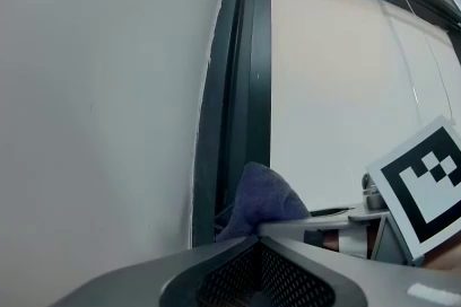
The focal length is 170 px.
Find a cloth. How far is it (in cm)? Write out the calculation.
Pixel: (259, 201)
Edge pixels: (243, 170), (261, 223)
Span in the image = sqrt((261 - 243)**2 + (223 - 170)**2) = 56 px
Real span ~ 5.6 cm
Distance = focal length * real span / span in the image = 170 * 5.6 / 56 = 17.0 cm
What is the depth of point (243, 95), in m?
0.24
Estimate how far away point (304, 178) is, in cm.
31.4
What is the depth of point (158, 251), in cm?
14.7
